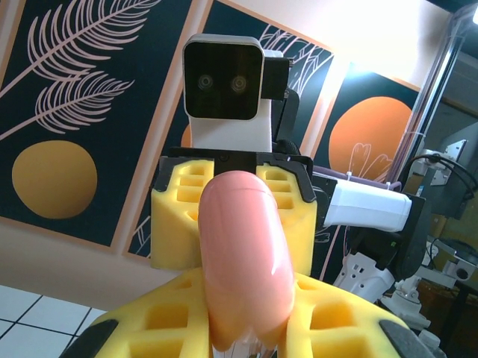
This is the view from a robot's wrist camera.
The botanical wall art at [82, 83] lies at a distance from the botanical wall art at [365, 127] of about 68.8 centimeters.
